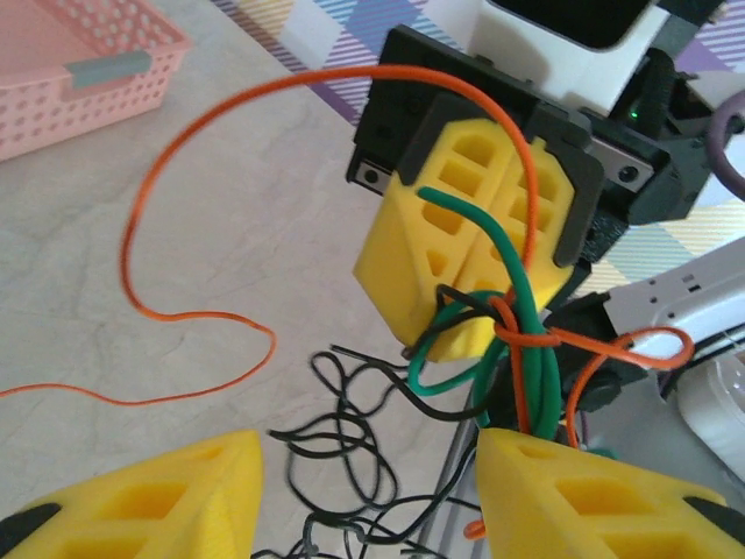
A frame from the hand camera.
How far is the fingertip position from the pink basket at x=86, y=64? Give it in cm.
37.2 centimeters
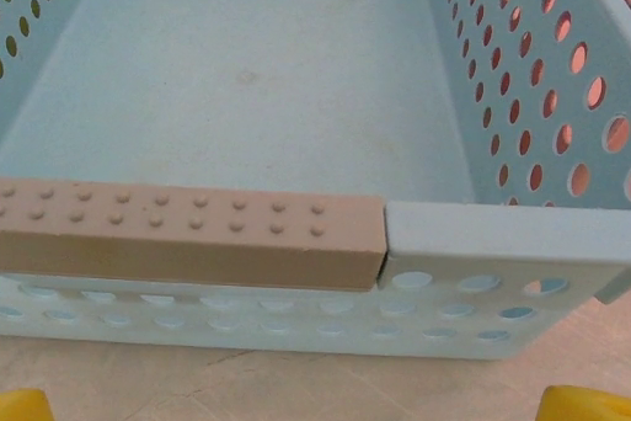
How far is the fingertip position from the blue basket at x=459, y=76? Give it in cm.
17.8 centimeters
